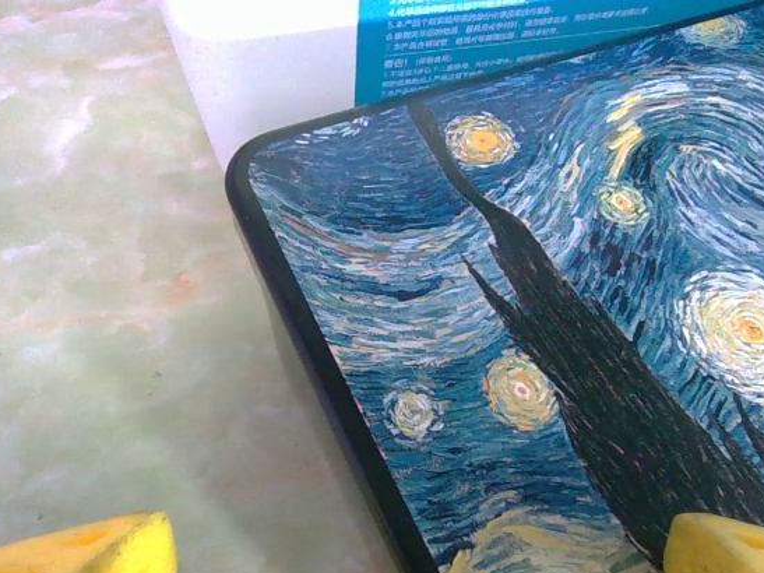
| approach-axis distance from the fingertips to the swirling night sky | 7 centimetres. |
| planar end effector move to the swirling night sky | Right: 6 centimetres / up: 4 centimetres. |
